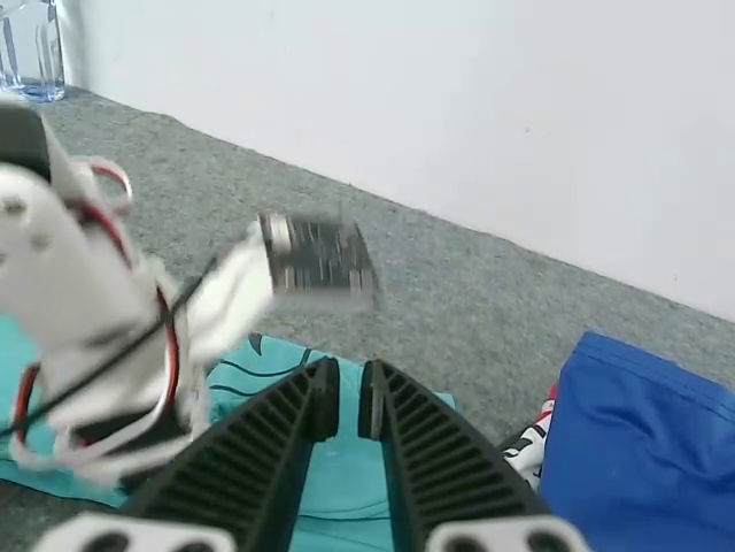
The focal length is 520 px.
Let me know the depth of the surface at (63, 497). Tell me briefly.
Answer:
The scene depth at the surface at (63, 497) is 28.3 centimetres.
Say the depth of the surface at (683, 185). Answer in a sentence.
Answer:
The distance from the camera to the surface at (683, 185) is 51.2 centimetres.
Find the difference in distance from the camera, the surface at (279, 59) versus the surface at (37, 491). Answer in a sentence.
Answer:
How much farther the surface at (279, 59) is than the surface at (37, 491) from the camera: 27.8 centimetres.
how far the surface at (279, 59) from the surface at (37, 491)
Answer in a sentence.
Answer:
The distance separating the surface at (279, 59) and the surface at (37, 491) is roughly 45.5 centimetres.
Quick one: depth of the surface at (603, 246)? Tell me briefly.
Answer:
The depth of the surface at (603, 246) is 57.4 centimetres.
